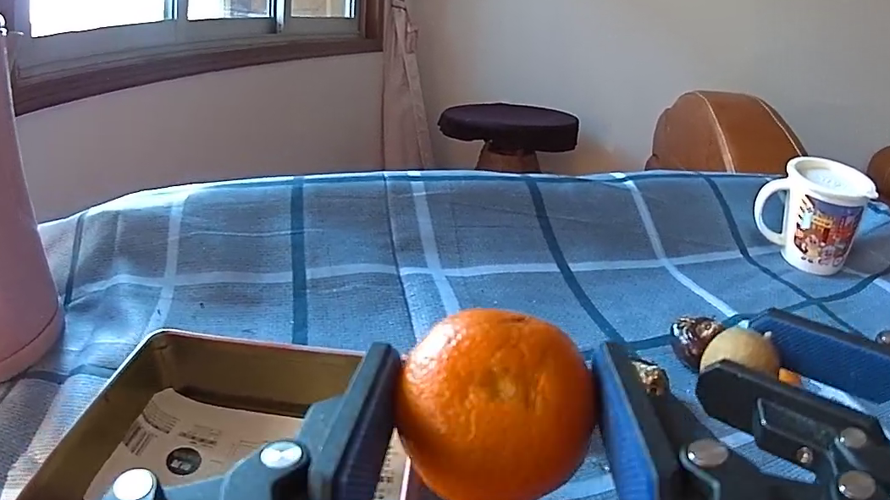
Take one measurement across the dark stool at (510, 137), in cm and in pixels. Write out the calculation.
Real size: about 57.3 cm
Opposite edges: (440, 131), (576, 144)
Size in the image = sqrt((576 - 440)^2 + (144 - 131)^2) = 137 px
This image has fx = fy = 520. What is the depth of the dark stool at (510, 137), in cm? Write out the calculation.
Depth = focal length * real size / size in the image = 520 * 57.3 / 137 = 217.5 cm
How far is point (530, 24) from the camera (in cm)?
243.5
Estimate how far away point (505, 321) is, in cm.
11.1
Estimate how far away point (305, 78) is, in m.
1.790
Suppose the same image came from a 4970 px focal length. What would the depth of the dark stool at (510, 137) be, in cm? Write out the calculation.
Depth = focal length * real size / size in the image = 4970 * 57.3 / 137 = 2078.7 cm
